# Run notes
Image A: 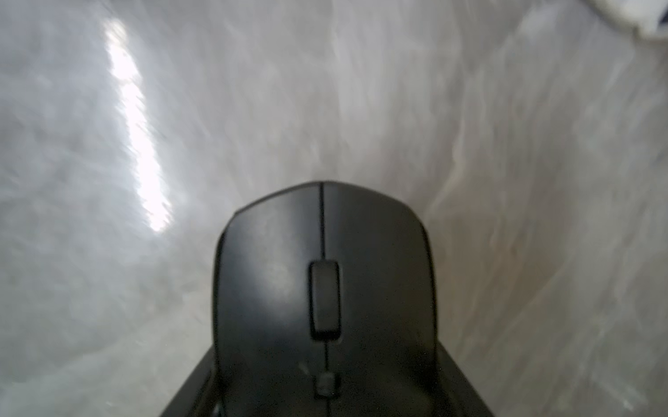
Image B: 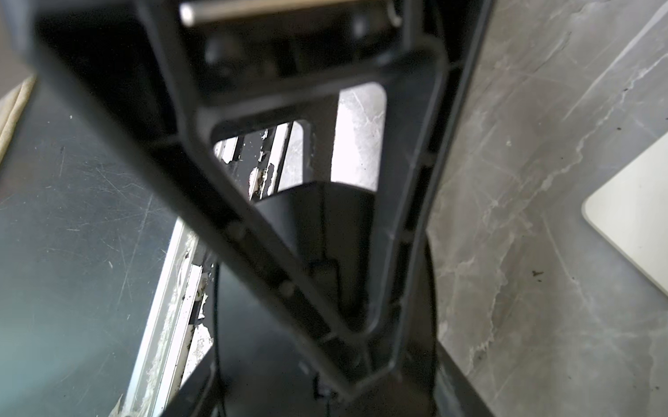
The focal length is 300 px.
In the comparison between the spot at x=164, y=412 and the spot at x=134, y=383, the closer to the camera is the spot at x=164, y=412.
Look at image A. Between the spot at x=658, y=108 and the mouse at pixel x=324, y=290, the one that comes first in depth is the mouse at pixel x=324, y=290.
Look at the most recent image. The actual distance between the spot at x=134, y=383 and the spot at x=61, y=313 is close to 4.6in.
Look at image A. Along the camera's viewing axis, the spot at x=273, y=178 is 5.0in out.
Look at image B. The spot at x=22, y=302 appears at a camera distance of 12.2in.
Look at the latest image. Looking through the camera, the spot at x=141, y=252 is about 11.0in away.
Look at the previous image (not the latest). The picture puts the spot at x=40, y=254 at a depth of 4.7in.
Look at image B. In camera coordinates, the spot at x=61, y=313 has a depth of 11.5in.
